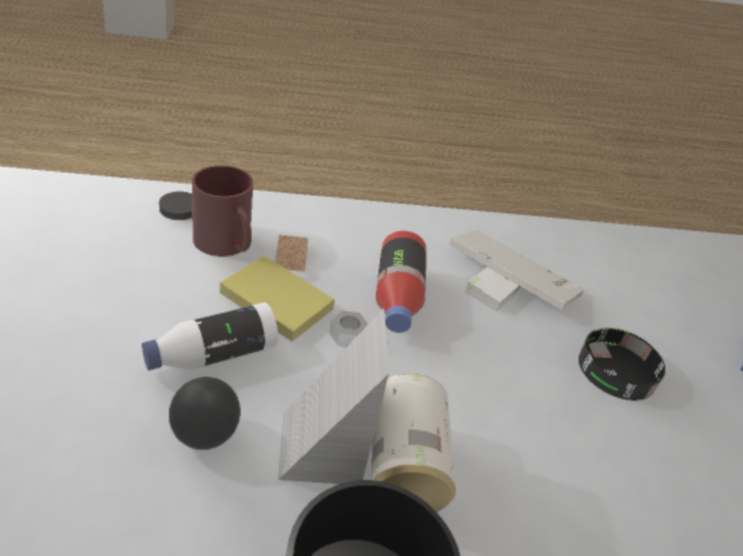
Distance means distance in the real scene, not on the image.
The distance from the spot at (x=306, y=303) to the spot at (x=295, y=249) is 4.6 inches.
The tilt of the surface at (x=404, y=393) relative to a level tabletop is 20°.
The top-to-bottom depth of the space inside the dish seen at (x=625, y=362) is 0.9 inches.
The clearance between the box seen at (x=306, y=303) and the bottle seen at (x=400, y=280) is 1.9 inches.
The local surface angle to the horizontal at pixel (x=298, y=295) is 0°.
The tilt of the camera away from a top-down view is 51°.
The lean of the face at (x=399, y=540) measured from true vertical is 2°.
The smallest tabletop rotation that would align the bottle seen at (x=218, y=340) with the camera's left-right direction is 29°.
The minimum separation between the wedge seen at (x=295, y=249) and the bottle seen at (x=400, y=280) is 3.8 inches.
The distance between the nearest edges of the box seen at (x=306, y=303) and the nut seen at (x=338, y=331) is 0.7 inches.
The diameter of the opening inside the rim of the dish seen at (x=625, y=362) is 3.5 inches.
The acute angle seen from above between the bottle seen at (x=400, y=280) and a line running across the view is 85°.
